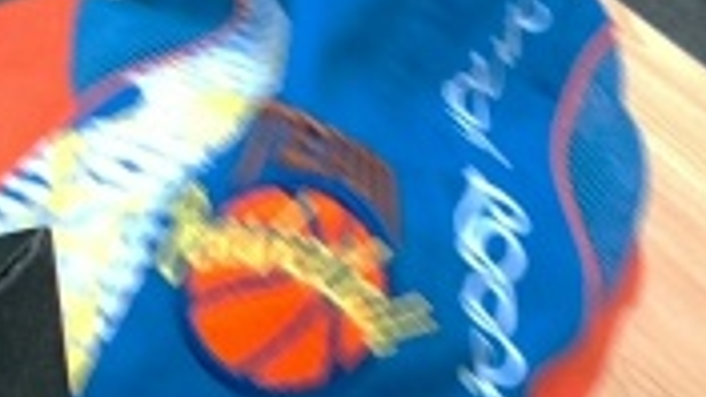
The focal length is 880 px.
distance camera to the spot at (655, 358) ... 16.3 inches
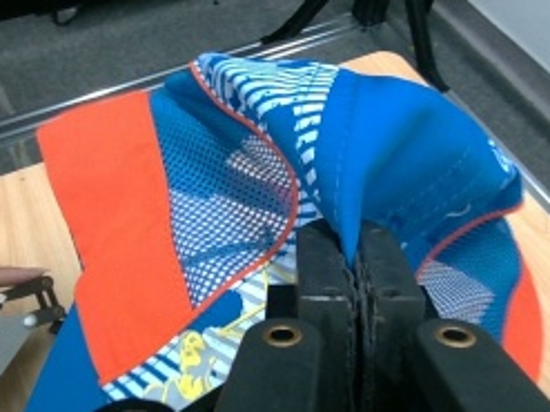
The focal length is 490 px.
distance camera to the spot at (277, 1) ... 65.8 inches
